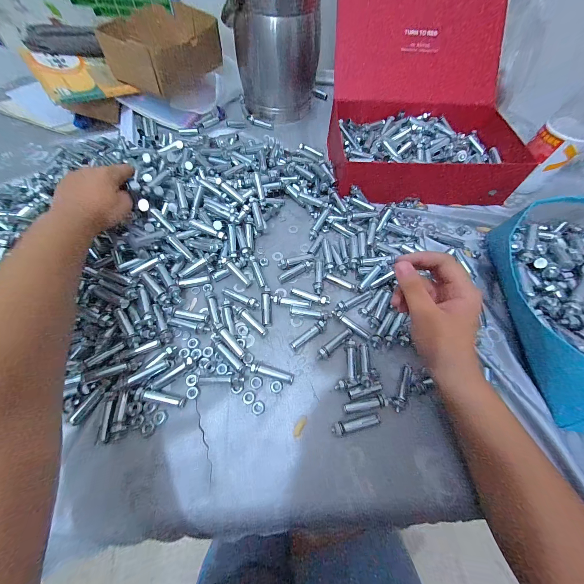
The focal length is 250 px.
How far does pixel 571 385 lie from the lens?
265 mm

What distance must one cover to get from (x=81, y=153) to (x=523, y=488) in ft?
2.47

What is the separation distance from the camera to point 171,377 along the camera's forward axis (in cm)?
28.7

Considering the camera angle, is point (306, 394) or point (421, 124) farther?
point (421, 124)

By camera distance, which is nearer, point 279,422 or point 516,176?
point 279,422

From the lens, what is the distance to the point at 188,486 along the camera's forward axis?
247 mm

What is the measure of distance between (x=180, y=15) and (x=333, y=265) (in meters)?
0.61

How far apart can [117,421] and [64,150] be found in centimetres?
51.0

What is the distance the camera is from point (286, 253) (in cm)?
38.2

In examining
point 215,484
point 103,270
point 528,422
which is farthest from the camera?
point 103,270

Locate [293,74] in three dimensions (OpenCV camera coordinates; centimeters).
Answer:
(0.3, -42.4, 49.4)

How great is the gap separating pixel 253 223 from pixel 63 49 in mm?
540

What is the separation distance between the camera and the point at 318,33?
466 millimetres

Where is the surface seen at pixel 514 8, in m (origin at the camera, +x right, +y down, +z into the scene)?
(0.415, -0.528, 0.472)

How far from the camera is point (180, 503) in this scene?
0.795ft

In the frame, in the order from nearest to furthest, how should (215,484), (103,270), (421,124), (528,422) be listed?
(215,484)
(528,422)
(103,270)
(421,124)

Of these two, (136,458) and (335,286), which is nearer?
(136,458)

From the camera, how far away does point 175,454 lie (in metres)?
0.26

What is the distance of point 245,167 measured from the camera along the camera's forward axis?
0.41 meters

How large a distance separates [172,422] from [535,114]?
85.7 centimetres

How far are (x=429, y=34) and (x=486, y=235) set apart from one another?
1.195 ft

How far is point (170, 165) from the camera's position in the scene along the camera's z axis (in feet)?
1.32

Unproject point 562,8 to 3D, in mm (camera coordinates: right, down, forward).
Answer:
(453, -476, 425)
